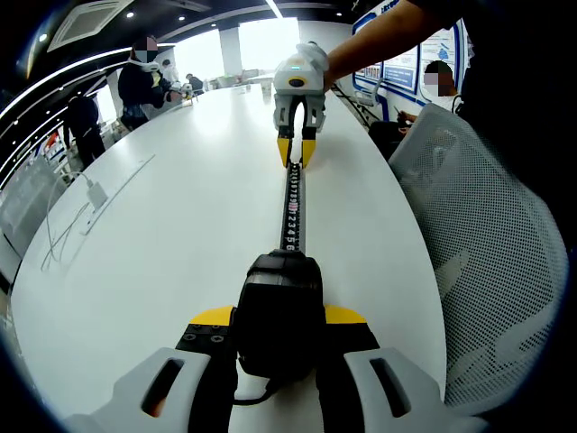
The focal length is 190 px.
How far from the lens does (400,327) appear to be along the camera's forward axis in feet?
0.451

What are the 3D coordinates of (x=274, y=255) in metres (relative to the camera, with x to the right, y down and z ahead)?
(-0.006, 0.021, 0.108)

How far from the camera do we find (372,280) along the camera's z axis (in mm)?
176

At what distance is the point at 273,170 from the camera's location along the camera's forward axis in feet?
1.059

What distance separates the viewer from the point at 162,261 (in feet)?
0.656

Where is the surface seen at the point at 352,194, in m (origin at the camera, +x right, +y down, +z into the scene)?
(0.102, -0.038, 0.271)

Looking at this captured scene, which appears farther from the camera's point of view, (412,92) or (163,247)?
(412,92)

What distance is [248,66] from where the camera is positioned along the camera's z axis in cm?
379.8

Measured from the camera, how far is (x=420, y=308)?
14.7cm

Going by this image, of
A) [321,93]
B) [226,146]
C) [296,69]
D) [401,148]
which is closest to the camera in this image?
[296,69]

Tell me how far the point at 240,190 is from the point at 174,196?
12.3 centimetres

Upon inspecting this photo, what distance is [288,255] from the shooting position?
10.7cm

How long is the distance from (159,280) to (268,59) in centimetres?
550.1

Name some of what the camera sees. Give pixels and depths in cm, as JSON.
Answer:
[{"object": "tape measure case", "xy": [280, 308], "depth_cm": 8.2}]

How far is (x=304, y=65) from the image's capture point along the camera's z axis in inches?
7.99

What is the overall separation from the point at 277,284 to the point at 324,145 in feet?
1.209

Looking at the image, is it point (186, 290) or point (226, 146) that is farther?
point (226, 146)

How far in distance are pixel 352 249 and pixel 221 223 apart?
166 mm
